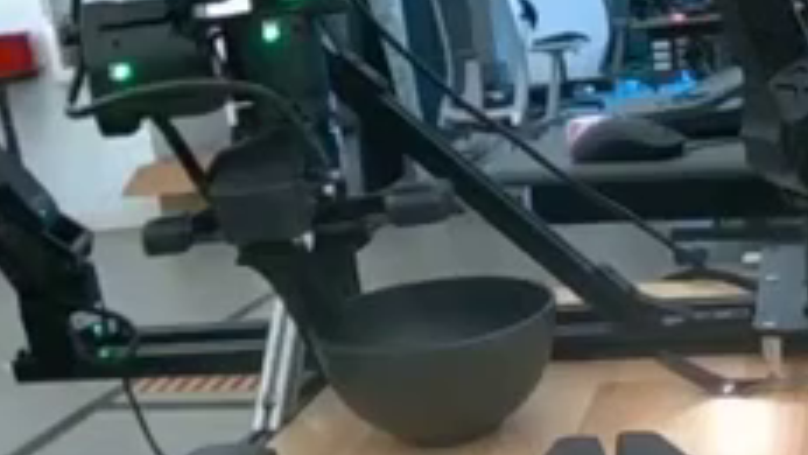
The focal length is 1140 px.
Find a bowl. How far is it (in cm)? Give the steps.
Location: (438, 348)
Opposite edges: (326, 375), (552, 350)
Span in pixels = √((552 − 326)² + (375 − 350)²) = 227 px
True span ≈ 13.1 cm
Depth = focal length × true span / span in pixels = 1140 × 13.1 / 227 = 65.8 cm
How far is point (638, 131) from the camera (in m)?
1.149
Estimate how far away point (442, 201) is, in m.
0.671
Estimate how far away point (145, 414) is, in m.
0.809
